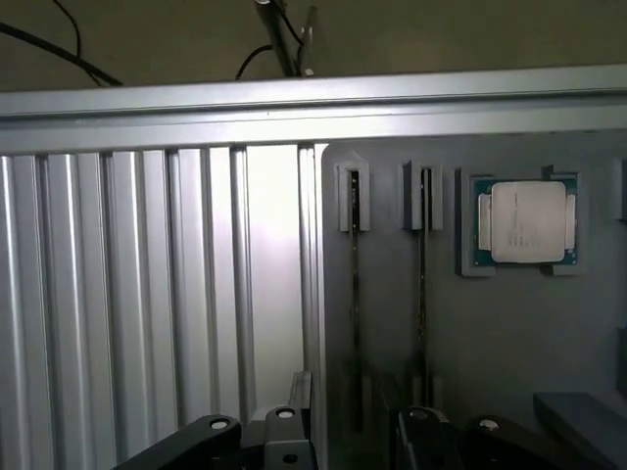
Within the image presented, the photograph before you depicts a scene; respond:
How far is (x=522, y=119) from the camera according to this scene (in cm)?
21.5

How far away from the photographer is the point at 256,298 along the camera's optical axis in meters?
0.233

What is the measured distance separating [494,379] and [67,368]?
0.257 m

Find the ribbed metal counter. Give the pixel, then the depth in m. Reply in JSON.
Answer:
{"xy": [118, 294], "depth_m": 0.237}

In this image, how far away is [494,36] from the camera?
1035 millimetres

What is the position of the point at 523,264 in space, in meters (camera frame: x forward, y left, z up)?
(0.211, -0.116, -0.014)

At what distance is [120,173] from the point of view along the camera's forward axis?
23.3 cm

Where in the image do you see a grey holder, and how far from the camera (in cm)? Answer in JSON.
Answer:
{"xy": [509, 343], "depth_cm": 21.3}

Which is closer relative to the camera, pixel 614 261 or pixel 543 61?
pixel 614 261

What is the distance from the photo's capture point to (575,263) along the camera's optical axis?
19.9 centimetres

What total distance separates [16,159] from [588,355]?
356 millimetres

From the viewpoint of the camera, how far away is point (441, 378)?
0.647 feet

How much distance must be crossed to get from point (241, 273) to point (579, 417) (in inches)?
7.67

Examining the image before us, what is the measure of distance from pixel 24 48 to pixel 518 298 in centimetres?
142.5

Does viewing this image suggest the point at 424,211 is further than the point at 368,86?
No

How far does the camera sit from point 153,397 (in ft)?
0.780

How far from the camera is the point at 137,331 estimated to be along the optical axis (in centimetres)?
23.7

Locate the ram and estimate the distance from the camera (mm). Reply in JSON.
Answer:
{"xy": [354, 294], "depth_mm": 215}

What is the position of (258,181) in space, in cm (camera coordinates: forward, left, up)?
(23.0, 3.2, 3.5)

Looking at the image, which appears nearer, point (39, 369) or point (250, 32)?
point (39, 369)

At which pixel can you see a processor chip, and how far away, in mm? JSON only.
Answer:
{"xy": [524, 223], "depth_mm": 196}
